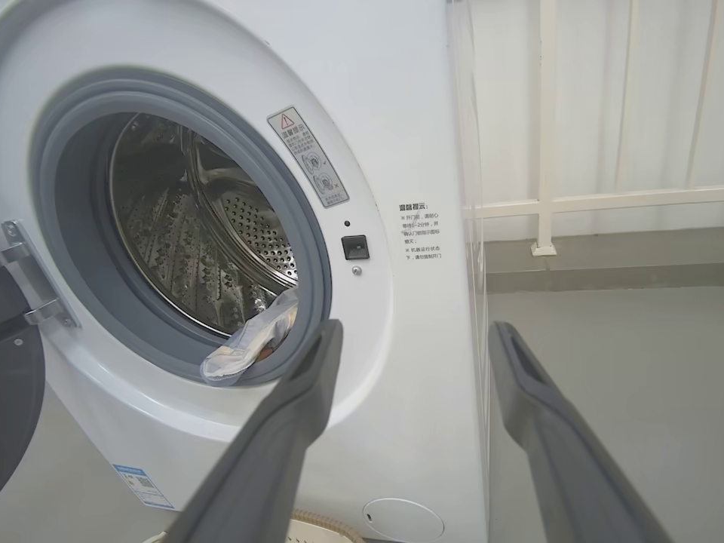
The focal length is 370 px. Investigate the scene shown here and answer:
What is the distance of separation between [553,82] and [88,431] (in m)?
1.085

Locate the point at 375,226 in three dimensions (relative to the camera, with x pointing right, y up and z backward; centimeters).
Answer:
(1.2, 3.5, -29.2)

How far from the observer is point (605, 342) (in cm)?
74.0

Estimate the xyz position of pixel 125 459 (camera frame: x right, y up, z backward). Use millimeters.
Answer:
(-345, -276, -565)

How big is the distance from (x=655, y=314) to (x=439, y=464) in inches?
28.72

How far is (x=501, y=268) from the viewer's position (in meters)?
0.978

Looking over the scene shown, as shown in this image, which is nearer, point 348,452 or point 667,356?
point 348,452

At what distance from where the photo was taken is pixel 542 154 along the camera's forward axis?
2.812ft

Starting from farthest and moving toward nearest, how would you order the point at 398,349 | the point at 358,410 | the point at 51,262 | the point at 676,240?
the point at 676,240, the point at 51,262, the point at 358,410, the point at 398,349

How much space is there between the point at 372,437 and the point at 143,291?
33.8 cm

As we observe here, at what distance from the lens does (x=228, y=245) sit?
0.728m

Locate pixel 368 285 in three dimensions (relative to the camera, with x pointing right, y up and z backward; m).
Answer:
(0.006, -0.013, -0.321)

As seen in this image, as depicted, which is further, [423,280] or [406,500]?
[406,500]

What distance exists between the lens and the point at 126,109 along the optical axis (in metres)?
0.312

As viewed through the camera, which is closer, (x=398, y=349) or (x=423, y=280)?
(x=423, y=280)

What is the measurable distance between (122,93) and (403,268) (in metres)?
0.262

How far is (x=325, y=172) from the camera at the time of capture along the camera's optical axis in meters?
0.286

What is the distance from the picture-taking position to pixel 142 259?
20.05 inches

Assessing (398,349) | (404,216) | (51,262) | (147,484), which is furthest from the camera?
(147,484)

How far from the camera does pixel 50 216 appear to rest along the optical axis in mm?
394

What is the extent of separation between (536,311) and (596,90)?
1.823 feet

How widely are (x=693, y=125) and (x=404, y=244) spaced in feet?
3.131

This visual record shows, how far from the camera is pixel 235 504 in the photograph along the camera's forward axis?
5.5 cm
